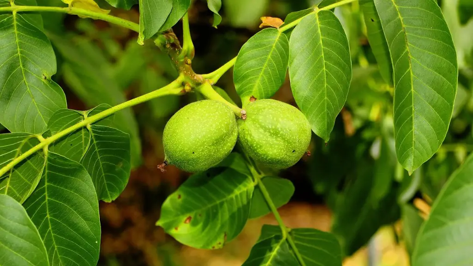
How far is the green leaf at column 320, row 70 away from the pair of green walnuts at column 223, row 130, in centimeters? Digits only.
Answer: 7
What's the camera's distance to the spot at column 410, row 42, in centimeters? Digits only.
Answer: 40
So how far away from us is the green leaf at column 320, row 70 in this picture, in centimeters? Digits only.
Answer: 41
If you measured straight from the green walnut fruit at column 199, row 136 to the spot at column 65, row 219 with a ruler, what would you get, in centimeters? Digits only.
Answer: 10
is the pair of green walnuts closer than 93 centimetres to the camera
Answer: Yes.
